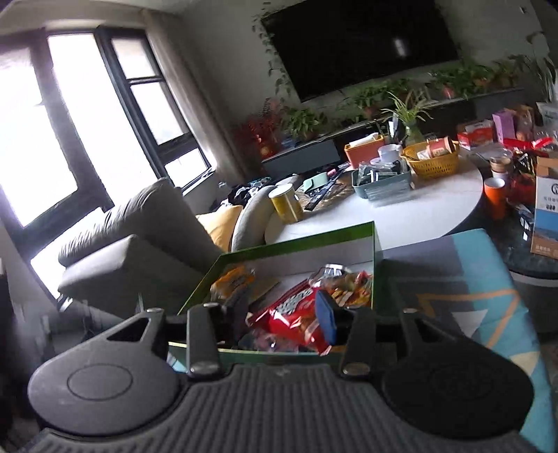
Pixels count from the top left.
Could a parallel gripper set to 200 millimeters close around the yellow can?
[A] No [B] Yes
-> [B]
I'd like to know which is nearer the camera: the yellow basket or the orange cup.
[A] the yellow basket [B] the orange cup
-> [B]
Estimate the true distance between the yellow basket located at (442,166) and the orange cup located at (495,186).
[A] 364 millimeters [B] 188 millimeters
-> [B]
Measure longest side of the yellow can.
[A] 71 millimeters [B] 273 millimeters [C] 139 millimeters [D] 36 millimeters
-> [C]
